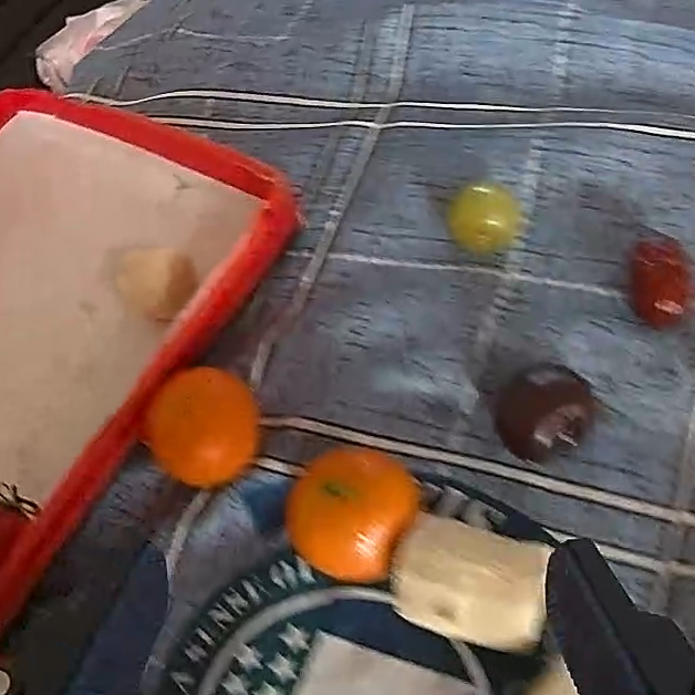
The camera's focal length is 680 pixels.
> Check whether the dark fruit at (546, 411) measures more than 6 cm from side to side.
Nope
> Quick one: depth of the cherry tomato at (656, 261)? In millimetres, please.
193 mm
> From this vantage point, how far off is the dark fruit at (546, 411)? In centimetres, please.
17.6 cm
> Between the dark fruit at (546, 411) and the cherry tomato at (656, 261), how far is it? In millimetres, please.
64 mm
